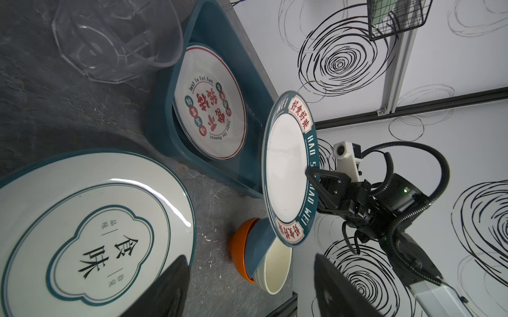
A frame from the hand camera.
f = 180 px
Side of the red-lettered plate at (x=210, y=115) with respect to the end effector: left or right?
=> left
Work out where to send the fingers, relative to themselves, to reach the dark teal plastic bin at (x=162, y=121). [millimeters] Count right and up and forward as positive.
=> [-96, +38, +131]
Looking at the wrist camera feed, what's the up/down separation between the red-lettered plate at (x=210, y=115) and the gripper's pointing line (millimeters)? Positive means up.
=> +11
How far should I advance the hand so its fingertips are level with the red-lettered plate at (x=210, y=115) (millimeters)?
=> 272
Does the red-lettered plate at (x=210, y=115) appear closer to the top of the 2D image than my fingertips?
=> yes
